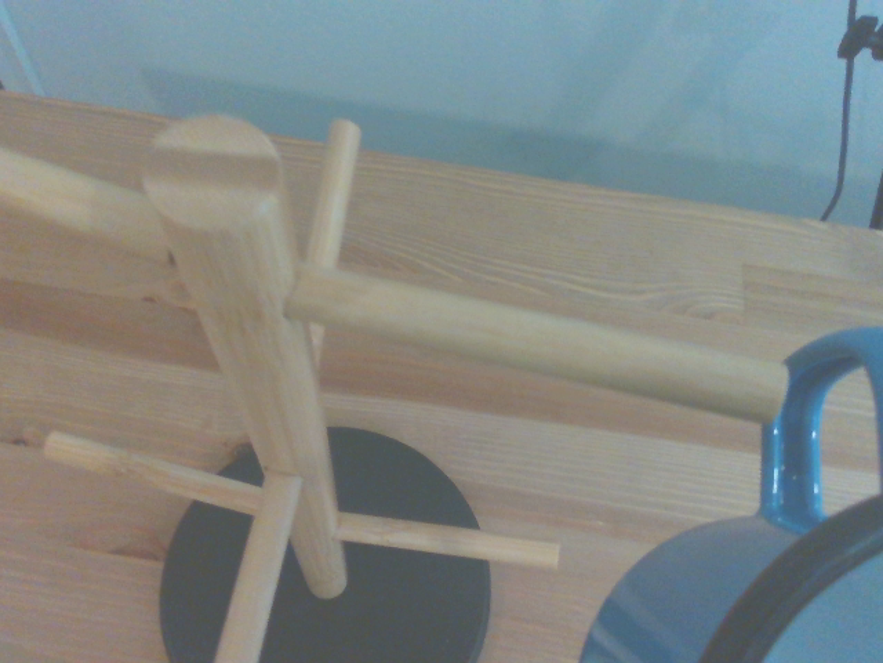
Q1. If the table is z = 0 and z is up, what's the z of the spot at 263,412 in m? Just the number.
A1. 0.251

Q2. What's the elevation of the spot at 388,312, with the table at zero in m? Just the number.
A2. 0.300

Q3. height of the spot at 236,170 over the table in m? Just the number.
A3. 0.325

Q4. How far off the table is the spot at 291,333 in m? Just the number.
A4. 0.284

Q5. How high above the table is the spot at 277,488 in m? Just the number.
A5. 0.212

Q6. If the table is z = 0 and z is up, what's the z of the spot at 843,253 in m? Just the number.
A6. 0.000

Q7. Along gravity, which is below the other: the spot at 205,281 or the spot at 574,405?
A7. spot at 574,405

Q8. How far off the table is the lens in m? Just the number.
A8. 0.423

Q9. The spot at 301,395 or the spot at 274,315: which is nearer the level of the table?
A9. spot at 301,395

